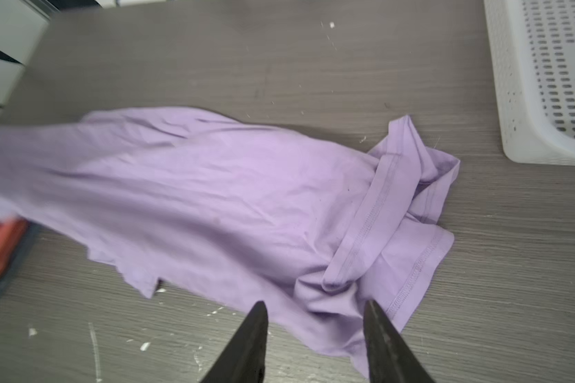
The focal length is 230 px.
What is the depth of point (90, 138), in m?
0.402
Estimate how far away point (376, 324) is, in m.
0.083
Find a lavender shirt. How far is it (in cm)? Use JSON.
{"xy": [245, 212], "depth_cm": 31.9}
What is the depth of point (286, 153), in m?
0.316
